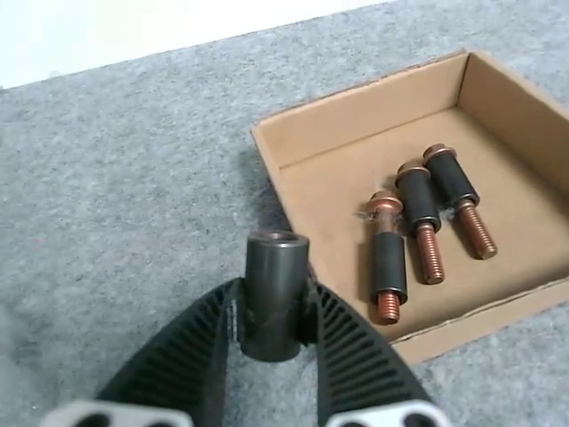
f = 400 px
direct distance the spot at (115, 383)–the cardboard box at (356, 119) = 21.8 centimeters
depth of the empty sleeve at (274, 258) = 11.9 centimeters
depth of the cardboard box at (356, 119) = 26.0 centimeters
the spot at (5, 84) minus the spot at (115, 383) depth = 33.4 centimeters
depth excess of the spot at (169, 116) over the spot at (4, 229) = 5.8 centimeters
the spot at (124, 247) depth (from camera) = 24.3 centimeters
measured depth of the spot at (171, 72) = 37.8 centimeters
the spot at (239, 306) camera distance = 12.0 centimeters
